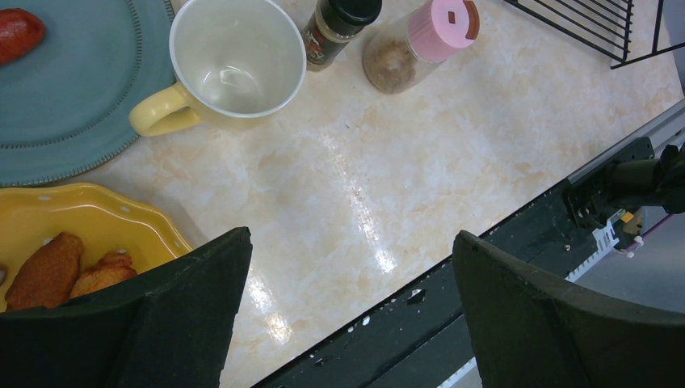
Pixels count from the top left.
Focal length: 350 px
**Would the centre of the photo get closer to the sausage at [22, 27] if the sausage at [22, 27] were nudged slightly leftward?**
no

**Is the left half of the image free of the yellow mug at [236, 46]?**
no

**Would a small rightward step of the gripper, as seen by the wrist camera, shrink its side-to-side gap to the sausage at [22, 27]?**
no

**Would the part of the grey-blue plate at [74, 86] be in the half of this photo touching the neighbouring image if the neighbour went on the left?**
yes

